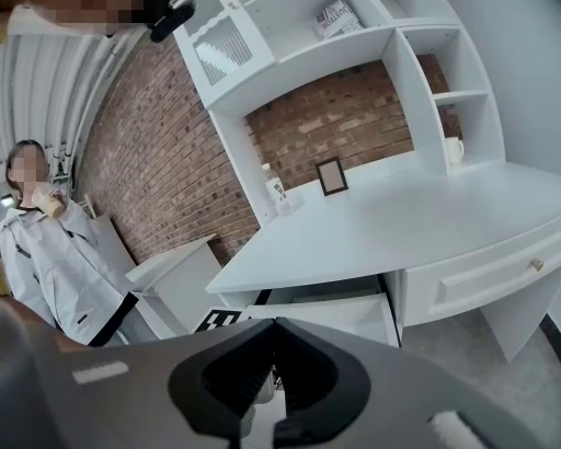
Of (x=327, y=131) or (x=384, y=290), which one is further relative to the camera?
(x=327, y=131)

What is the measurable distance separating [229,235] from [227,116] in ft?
2.423

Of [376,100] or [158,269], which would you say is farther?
[158,269]

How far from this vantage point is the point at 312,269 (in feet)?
0.880

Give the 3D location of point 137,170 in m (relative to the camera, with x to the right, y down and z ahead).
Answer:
(-1.219, -0.490, 1.144)

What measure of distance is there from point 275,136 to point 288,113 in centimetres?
12.8

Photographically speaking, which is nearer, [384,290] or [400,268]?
[400,268]

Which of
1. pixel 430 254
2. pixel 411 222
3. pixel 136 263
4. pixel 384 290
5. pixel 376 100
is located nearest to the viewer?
pixel 430 254

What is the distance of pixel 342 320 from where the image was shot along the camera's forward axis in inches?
12.69

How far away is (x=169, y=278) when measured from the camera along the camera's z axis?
2.424 feet

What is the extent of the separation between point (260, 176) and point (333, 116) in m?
0.440

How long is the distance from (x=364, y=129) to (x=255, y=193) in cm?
56.9

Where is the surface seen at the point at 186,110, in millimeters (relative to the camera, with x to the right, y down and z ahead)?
(-567, -715, 844)

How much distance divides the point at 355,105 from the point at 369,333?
2.802ft

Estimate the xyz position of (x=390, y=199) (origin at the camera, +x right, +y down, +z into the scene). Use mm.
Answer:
(300, -71, 408)

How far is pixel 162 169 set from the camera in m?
1.063

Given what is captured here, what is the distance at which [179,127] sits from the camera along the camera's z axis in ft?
2.959

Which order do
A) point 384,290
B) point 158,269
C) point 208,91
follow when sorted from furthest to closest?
point 158,269
point 208,91
point 384,290

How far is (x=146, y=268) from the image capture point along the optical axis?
1072 mm

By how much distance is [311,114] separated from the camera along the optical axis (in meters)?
0.705

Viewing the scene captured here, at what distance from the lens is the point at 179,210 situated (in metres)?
1.170

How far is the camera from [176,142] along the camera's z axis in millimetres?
949

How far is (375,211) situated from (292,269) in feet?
0.834
